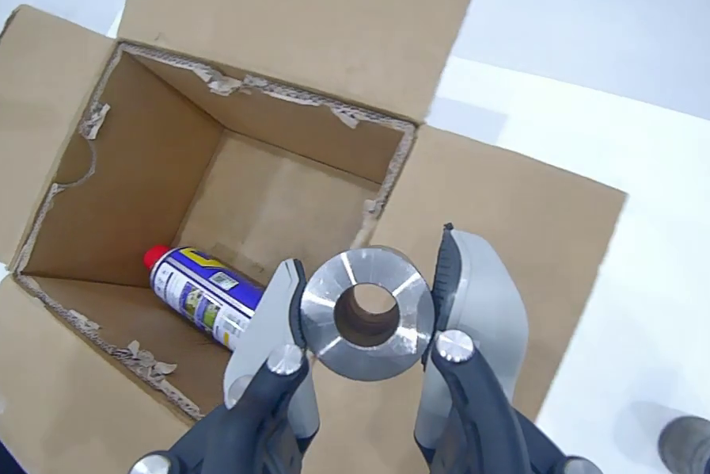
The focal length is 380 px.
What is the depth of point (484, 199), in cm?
21.0
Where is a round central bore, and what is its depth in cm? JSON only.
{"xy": [357, 323], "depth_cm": 10.5}
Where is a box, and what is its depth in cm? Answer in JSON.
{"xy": [104, 160], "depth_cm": 35.3}
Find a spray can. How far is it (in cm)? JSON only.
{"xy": [191, 282], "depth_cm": 36.8}
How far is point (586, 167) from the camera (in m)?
0.346
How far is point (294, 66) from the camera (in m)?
0.252
